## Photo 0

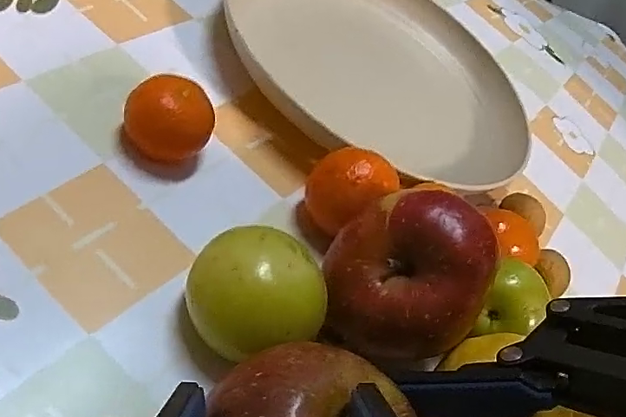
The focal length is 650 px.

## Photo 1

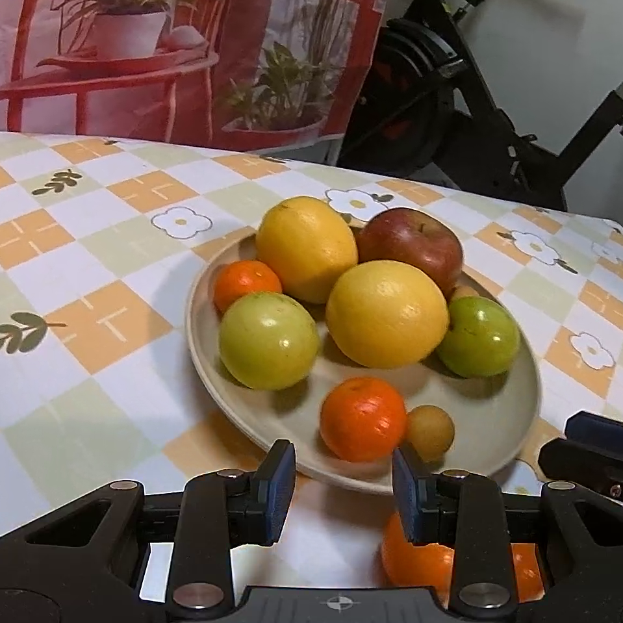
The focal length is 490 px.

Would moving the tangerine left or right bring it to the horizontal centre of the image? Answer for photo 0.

right

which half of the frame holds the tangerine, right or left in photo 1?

right

